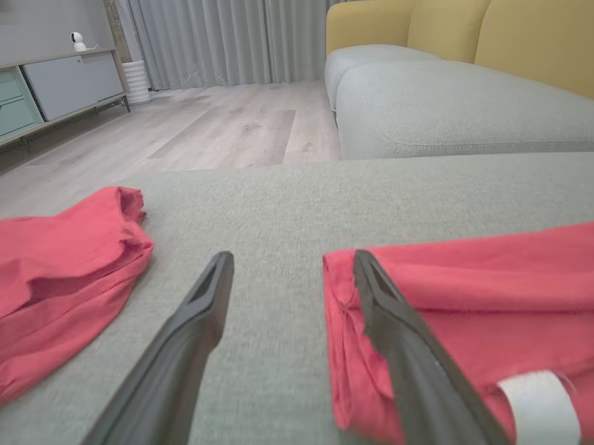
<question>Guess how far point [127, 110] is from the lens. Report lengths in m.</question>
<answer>2.613 m</answer>
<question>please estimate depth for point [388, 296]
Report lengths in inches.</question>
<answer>3.3 in</answer>
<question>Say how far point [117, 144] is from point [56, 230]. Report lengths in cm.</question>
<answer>189.1 cm</answer>
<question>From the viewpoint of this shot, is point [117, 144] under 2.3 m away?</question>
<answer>Yes</answer>
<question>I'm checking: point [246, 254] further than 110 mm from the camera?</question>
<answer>Yes</answer>
